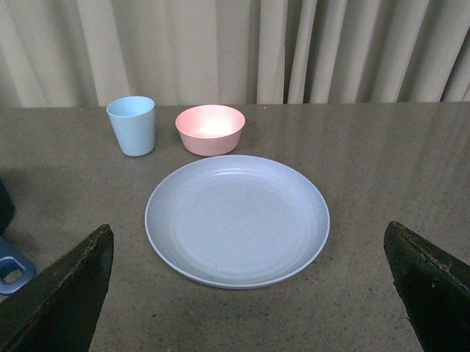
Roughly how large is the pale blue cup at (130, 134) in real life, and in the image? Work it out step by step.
True span ≈ 10.2 cm
Edges: (130, 96), (130, 155)
Span in pixels = 155 − 96 = 59 px
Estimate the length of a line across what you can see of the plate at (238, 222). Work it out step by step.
True span ≈ 21.4 cm
Edges: (145, 222), (329, 222)
Span in pixels = 329 − 145 = 184 px
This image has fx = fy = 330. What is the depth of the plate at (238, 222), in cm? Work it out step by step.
Depth = focal length × true span ÷ span in pixels = 330 × 21.4 ÷ 184 = 38.4 cm
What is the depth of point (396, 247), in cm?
9.3
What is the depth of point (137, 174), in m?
0.51
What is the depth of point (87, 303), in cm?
8.3
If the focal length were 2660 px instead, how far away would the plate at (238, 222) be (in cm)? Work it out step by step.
Depth = focal length × true span ÷ span in pixels = 2660 × 21.4 ÷ 184 = 309.4 cm
